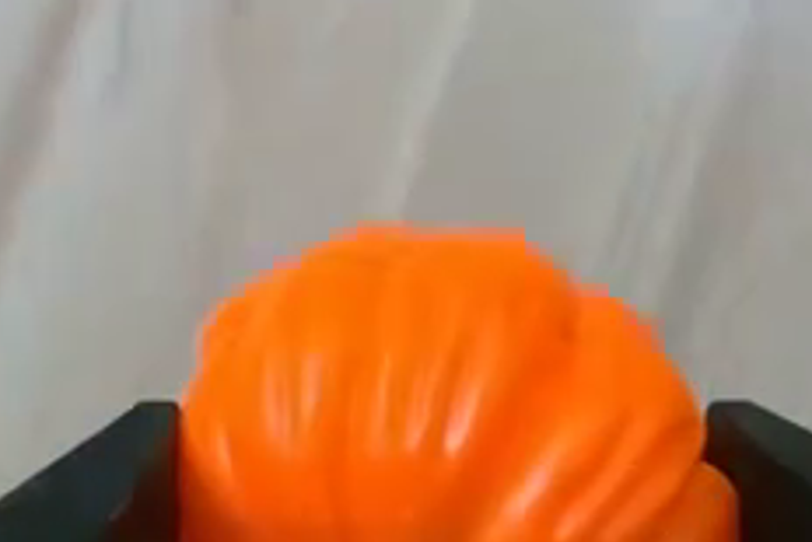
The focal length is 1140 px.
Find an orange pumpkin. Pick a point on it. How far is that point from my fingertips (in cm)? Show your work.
Where the fingertips would meet: pixel (471, 463), depth: about 11.0 cm
Orange pumpkin: pixel (463, 512), depth: about 8.8 cm
Ahead = object depth - fingertip depth = 8.8 - 11.0 = -2.2 cm
Right of the fingertips: about -0.3 cm
Down from the fingertips: about 0.0 cm
Straight-line distance = sqrt(ahead^2 + right^2 + down^2) = sqrt((-2.2)^2 + (-0.3)^2 + 0.0^2) = 2.2 cm
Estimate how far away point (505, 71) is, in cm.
25.6
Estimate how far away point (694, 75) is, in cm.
25.3
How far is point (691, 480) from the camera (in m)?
0.093
